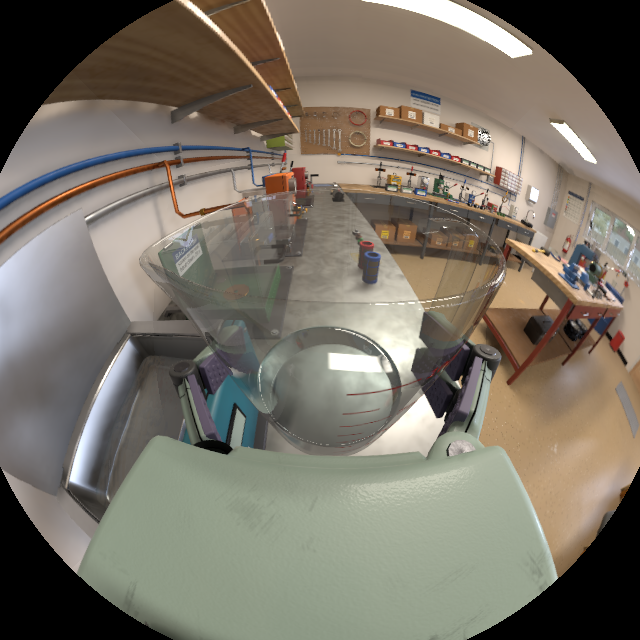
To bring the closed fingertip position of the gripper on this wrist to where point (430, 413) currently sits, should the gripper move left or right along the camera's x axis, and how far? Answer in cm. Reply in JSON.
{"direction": "right", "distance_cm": 17.3}

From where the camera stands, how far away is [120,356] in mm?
209

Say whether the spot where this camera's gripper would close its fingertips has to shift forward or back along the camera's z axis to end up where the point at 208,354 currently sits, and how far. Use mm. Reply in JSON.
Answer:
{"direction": "back", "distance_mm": 32}

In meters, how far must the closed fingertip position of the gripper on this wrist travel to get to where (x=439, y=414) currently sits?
0.076

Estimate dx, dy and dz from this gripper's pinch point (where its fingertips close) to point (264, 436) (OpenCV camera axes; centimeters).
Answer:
(-8.7, 15.3, 13.7)

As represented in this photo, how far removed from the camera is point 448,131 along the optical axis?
5.512 feet

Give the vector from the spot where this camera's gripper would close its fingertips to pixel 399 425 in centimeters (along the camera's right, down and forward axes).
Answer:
(11.5, 14.6, 15.1)

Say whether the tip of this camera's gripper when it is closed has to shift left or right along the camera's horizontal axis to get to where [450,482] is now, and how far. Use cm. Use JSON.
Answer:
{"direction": "right", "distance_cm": 1.7}

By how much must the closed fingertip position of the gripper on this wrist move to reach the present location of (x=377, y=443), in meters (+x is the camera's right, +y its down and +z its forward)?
(0.076, 0.164, 0.133)

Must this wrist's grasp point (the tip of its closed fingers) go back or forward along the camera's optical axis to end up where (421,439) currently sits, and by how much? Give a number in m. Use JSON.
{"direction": "forward", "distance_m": 0.129}

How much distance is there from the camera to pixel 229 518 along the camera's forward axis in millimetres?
21

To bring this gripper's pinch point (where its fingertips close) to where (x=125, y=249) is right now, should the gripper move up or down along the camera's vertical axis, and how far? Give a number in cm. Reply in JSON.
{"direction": "up", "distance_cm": 18.3}

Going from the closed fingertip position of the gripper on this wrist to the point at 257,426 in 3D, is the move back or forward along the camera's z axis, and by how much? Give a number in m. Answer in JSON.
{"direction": "forward", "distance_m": 0.149}

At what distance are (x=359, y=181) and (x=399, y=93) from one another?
63.83 inches

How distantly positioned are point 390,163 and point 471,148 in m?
1.528

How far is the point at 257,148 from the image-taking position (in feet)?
3.918

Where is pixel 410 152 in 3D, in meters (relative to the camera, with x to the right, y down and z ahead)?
(1.320, -2.442, 2.213)

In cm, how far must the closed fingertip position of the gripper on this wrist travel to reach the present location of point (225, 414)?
14.1

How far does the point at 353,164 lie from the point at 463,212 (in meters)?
1.672

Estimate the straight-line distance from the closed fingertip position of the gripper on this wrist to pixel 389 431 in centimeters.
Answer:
23.2
